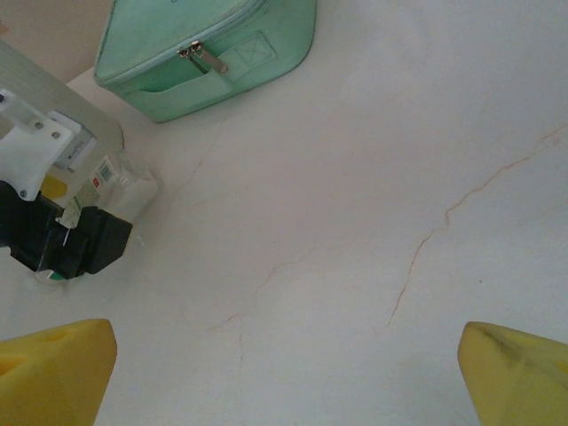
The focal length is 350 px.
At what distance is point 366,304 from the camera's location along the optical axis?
0.24m

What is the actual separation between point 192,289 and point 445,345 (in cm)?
22.2

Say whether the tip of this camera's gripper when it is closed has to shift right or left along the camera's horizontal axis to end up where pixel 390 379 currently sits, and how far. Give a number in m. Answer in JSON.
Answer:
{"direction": "right", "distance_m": 0.068}

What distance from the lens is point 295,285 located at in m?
0.28

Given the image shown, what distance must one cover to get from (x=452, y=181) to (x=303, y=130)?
5.61 inches

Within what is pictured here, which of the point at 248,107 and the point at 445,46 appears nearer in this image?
the point at 445,46

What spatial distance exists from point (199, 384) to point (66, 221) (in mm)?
236

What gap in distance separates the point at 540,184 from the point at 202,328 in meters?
0.28

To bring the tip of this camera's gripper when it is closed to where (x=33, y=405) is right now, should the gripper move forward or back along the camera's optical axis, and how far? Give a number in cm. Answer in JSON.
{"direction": "back", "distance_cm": 2.7}

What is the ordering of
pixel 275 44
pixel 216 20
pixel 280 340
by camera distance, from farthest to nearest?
pixel 275 44, pixel 216 20, pixel 280 340

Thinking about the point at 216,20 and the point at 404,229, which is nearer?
the point at 404,229

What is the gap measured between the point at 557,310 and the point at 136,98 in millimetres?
430

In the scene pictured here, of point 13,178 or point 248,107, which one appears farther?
point 248,107

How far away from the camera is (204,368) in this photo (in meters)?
0.30

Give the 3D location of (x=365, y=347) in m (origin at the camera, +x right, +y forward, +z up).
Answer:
(0.056, 0.236, -0.091)

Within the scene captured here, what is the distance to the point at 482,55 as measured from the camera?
26.3cm

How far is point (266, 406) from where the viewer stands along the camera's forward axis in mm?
257

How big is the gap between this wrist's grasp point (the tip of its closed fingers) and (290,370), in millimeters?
183

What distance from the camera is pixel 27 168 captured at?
0.905 feet

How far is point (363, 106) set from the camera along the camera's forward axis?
0.30 meters

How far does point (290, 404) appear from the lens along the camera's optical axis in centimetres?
24.8

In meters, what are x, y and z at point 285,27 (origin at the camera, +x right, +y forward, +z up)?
(0.003, 0.327, 0.175)

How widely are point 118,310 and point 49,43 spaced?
0.55 metres

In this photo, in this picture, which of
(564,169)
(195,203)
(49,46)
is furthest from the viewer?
(49,46)

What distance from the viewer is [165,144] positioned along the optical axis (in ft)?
1.45

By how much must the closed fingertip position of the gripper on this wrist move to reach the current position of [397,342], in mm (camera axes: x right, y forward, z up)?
(74, 133, -51)

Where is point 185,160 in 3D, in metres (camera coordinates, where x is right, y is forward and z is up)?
(-0.114, 0.408, 0.062)
